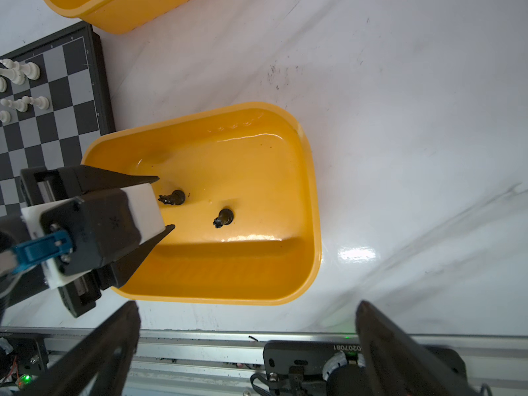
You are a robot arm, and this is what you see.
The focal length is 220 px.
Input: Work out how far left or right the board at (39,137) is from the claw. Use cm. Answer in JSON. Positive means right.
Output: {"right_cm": -28.4}
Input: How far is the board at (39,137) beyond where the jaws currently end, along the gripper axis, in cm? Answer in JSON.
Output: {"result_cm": 24.7}
